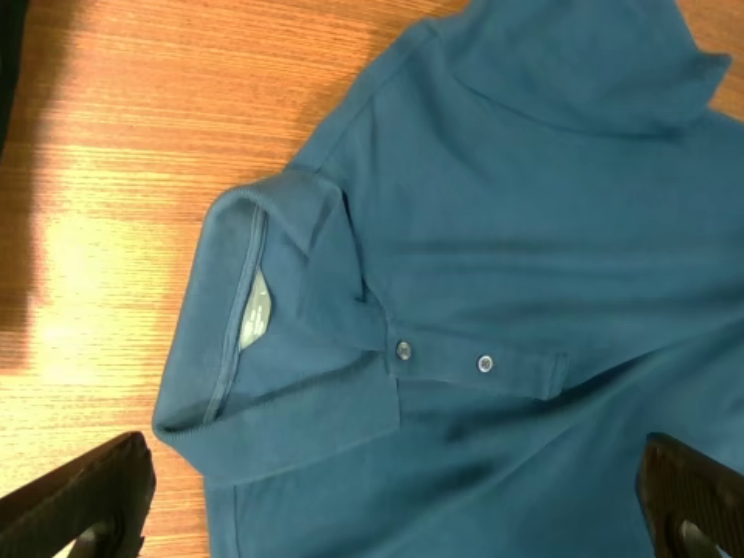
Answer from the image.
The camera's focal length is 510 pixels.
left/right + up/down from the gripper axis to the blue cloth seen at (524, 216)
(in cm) Aligning the claw with the blue cloth seen at (524, 216) in gripper coordinates takes 8.9cm right and 4.5cm down.
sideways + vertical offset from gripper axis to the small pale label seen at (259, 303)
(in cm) To center the small pale label seen at (259, 303) on the tool axis, the gripper moves 8.2cm left and 7.1cm down.
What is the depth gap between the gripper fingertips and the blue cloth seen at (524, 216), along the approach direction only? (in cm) Roughly 27.1cm.
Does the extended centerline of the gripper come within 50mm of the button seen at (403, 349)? No
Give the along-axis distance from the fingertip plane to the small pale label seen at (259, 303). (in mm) 190mm more.
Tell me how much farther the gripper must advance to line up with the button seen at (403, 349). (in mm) It's 204mm.
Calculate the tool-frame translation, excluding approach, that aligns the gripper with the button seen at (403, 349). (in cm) The in-plane displacement from the gripper axis to the button seen at (403, 349) amounts to 0.3cm right and 11.3cm down.
